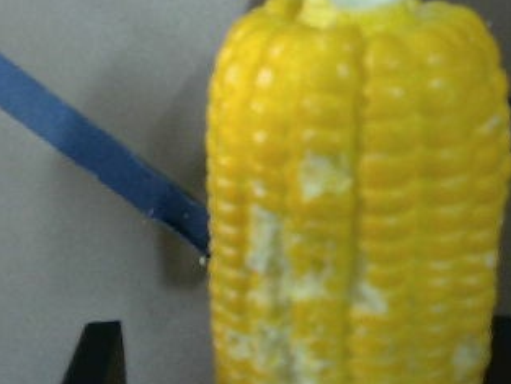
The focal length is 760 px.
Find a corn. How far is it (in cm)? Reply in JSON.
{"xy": [359, 162], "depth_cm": 11.1}
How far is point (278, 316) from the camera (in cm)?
12.0
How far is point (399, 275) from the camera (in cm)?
11.4
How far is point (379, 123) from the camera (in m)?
0.11
